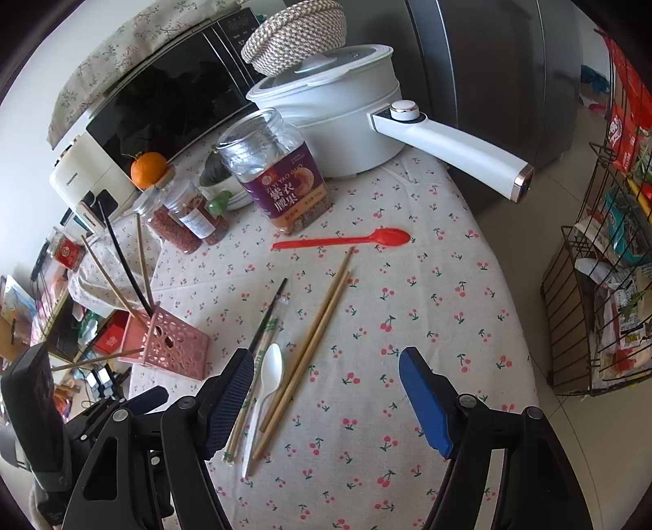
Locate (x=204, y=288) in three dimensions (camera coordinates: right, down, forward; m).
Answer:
(-0.197, 0.004, 0.368)

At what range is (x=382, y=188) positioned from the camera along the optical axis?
0.339 m

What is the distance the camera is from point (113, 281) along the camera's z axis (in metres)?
0.569

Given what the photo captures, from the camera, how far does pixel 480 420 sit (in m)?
0.064

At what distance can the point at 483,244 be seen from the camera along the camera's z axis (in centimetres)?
25.0

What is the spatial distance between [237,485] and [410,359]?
0.256 m

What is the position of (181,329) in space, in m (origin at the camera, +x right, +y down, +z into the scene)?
(-0.183, 0.053, 0.274)

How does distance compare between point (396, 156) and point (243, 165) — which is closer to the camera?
point (243, 165)

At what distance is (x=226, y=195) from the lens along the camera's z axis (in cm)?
37.0

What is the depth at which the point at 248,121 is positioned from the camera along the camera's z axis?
26.0 cm

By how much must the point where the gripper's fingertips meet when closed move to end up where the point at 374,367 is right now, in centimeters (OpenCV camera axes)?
(4.4, 4.1, 10.2)

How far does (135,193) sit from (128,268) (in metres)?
0.538

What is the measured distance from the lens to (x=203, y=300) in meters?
0.356

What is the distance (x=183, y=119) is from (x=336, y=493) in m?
0.694

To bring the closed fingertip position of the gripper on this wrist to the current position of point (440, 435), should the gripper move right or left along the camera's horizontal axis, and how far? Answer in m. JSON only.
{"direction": "right", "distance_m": 0.037}

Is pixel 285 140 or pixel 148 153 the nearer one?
pixel 285 140

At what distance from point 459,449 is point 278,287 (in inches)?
11.34

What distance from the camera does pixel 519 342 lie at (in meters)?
0.186

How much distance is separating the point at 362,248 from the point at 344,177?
148 mm

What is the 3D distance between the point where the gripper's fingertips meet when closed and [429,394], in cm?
5.9

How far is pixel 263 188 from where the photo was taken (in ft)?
0.901

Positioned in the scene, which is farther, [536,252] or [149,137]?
[536,252]

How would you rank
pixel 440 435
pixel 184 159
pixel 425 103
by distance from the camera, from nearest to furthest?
pixel 440 435
pixel 425 103
pixel 184 159

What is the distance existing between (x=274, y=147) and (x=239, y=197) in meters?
0.166

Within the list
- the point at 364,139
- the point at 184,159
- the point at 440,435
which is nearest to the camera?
the point at 440,435

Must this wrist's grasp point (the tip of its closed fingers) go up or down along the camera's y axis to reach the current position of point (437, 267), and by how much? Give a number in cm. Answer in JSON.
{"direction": "up", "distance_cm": 5.8}

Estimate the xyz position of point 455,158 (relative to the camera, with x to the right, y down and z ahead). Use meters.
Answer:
(0.129, -0.129, 0.206)
